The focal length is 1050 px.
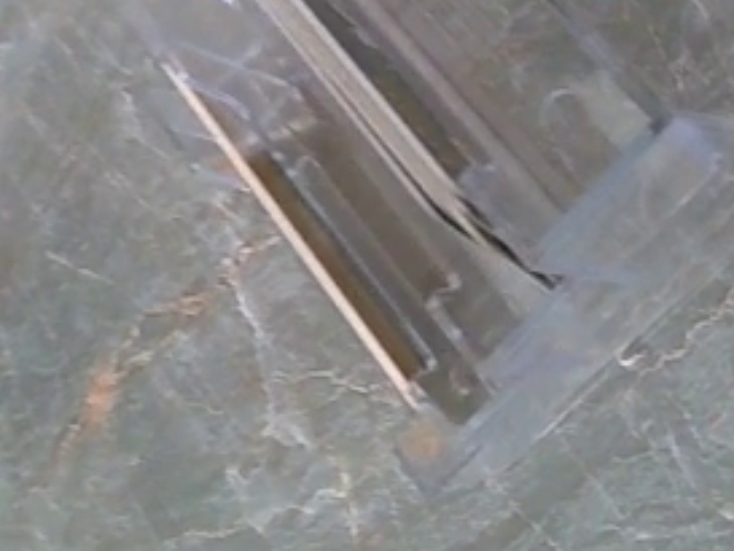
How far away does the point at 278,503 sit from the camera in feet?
0.87

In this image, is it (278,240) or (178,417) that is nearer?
(278,240)

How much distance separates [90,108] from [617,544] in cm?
18.1

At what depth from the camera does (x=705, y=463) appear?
0.659 feet

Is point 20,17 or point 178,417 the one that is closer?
point 178,417

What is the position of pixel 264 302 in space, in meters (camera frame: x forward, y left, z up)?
(0.262, 0.025, -0.006)

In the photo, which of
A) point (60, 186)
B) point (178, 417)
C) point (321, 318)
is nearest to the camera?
point (321, 318)

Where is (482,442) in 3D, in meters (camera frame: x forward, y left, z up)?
(0.228, -0.025, -0.035)

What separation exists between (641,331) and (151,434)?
14.2 cm

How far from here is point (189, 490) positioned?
281 millimetres

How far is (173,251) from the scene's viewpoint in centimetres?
27.9

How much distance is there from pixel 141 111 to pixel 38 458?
0.11 m

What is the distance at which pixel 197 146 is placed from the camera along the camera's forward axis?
271mm

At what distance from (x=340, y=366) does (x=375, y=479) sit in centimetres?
2.7

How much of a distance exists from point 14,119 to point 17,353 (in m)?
0.07

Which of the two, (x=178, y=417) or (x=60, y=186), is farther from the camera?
(x=60, y=186)

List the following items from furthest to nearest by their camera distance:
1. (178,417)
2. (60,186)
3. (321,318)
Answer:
(60,186), (178,417), (321,318)

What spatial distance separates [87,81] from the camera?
0.29 metres

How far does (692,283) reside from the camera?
0.652 ft

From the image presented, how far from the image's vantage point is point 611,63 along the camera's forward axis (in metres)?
0.20

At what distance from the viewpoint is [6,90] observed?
0.32 m

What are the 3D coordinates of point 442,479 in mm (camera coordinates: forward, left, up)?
(236, -17, -45)
